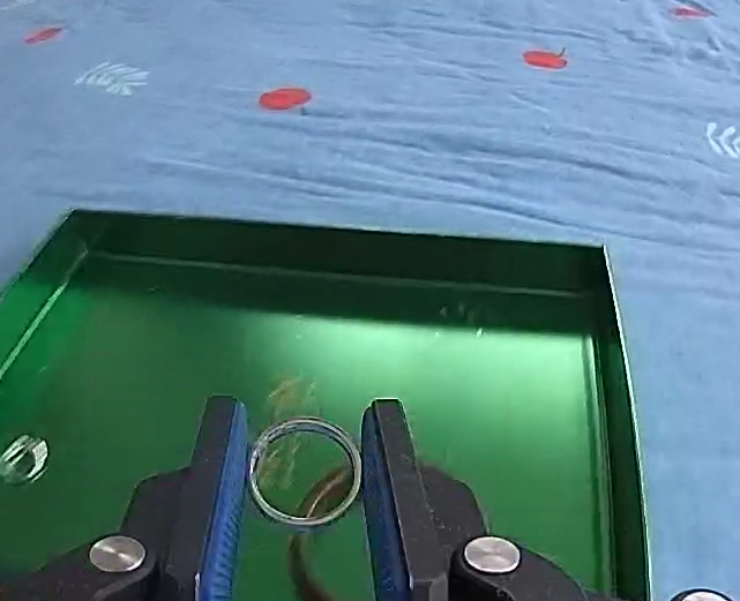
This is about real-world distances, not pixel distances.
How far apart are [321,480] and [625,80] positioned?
0.49m

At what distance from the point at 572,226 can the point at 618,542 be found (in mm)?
225

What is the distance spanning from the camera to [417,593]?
73 millimetres

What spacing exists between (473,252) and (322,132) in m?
0.20

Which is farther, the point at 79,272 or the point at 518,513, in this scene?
the point at 79,272

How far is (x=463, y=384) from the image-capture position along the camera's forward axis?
1.064 ft

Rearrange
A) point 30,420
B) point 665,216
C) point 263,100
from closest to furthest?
1. point 30,420
2. point 665,216
3. point 263,100

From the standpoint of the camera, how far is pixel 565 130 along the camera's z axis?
51.7 centimetres

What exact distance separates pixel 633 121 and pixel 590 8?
293mm

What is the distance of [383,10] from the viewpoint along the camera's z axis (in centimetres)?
73.6

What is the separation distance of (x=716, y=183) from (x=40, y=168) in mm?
496

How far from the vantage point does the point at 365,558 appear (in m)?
0.26

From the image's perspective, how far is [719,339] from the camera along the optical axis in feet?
1.13

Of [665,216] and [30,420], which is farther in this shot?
[665,216]

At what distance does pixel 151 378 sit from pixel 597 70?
49.9 centimetres

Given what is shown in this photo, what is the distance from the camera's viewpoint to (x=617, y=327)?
305mm

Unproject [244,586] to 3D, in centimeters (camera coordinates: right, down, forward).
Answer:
(-4.4, 10.7, 24.7)

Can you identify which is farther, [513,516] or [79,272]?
[79,272]

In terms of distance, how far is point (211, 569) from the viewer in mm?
77

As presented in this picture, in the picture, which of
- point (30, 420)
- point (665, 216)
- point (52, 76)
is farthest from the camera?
point (52, 76)

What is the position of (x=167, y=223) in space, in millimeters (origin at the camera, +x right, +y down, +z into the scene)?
(-110, -42, 377)

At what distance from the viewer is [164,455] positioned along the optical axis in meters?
0.29

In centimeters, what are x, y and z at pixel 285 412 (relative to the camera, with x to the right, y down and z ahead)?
(-3.7, 5.0, 31.3)
